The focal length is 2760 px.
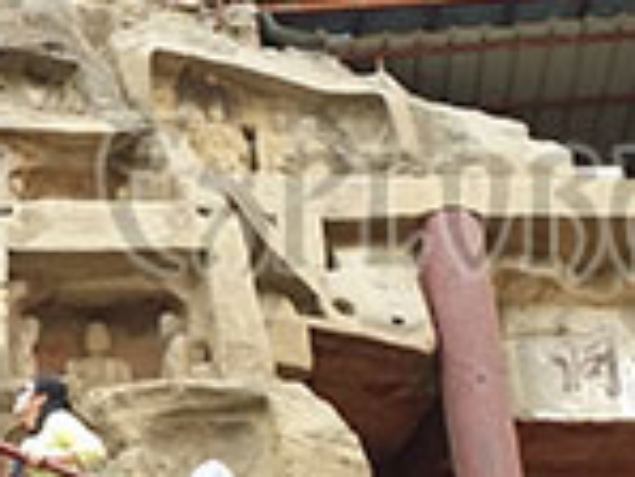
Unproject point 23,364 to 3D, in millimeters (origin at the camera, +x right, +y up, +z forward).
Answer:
(-1379, -594, 12970)

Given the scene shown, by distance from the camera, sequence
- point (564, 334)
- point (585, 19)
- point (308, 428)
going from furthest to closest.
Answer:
point (585, 19)
point (564, 334)
point (308, 428)

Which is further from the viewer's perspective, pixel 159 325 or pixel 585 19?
pixel 585 19

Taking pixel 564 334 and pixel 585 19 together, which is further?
pixel 585 19

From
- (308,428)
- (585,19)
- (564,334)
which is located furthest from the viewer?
(585,19)

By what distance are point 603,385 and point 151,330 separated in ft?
9.22

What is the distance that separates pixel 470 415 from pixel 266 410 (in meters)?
1.90

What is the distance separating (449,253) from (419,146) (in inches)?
62.7

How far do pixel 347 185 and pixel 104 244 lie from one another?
1817 mm

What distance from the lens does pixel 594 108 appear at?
19.4 metres

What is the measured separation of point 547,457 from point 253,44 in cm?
318

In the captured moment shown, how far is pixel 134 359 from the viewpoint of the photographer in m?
13.4

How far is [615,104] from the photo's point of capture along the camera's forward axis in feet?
63.4

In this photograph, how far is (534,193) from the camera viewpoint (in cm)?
1494

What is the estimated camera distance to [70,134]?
1431 cm

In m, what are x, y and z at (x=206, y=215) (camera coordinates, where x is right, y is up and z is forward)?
(-0.54, 0.11, 13.47)

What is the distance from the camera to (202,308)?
43.1ft

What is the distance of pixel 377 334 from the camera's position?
46.0 feet

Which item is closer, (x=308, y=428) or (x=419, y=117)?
(x=308, y=428)

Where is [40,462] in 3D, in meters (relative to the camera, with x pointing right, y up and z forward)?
(-0.98, -0.80, 9.80)

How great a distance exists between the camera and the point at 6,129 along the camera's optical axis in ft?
46.5

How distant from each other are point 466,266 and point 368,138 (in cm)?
178

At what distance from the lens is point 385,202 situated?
47.7 feet
